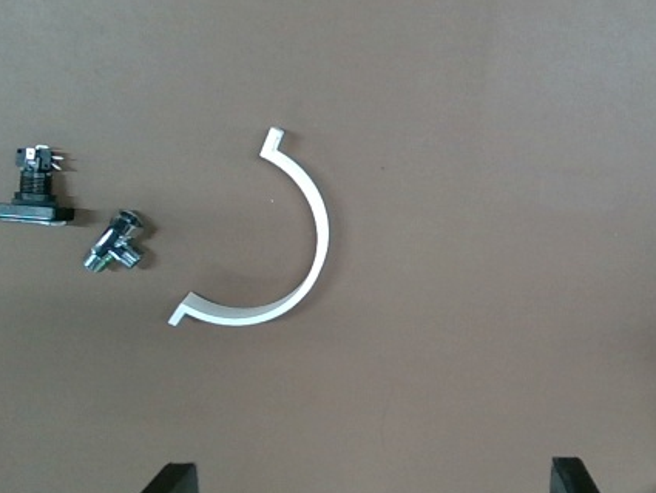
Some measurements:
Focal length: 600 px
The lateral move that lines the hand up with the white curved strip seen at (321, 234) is 7.2 cm to the left.
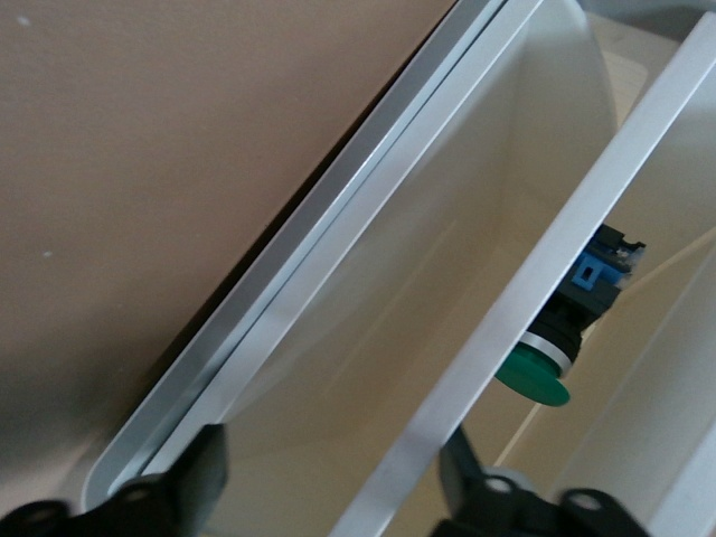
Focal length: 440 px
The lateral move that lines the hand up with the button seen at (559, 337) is 10.2 cm to the right.
